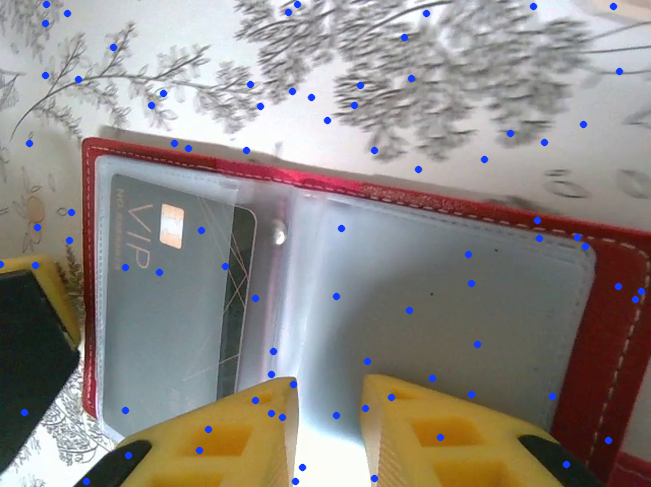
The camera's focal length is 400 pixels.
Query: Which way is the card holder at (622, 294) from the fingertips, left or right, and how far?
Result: About 5.0 centimetres right, I think.
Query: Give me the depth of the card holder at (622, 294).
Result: The depth is 6.9 centimetres.
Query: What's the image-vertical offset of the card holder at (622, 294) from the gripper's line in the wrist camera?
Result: Go 3.4 centimetres up.
